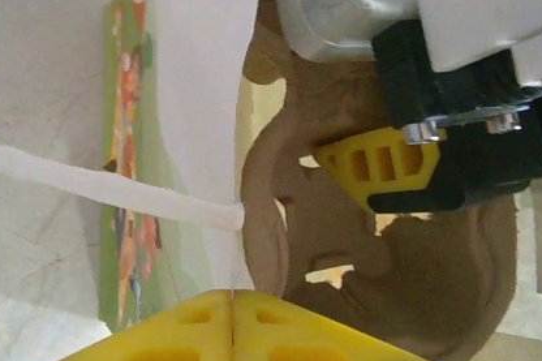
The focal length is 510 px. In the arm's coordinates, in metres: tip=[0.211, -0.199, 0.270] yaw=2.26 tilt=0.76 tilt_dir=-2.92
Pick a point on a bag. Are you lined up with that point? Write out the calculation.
Bag: at (392, 282)
Spot straight below the gripper: (71, 258)
Error right in the picture ~ 0.102 m
Error up in the picture ~ -0.005 m
Picture right, in the arm's axes = (cos(yaw), sin(yaw)) = (cos(2.26), sin(2.26)) = (-0.636, 0.772)
Picture up, in the arm's axes = (-sin(yaw), cos(yaw)) = (-0.772, -0.636)
Move = error right * picture right + error up * picture up = 0.102 * (-0.636, 0.772) + (-0.005) * (-0.772, -0.636) = (-0.061, 0.082) m
New position = tip + move = (0.211, -0.199) + (-0.061, 0.082) = (0.150, -0.117) m
Distance to move = sqrt((-0.061)**2 + 0.082**2) = 0.102 m
Lined up (within 0.02 m)? 0.102 >= 0.02, so no
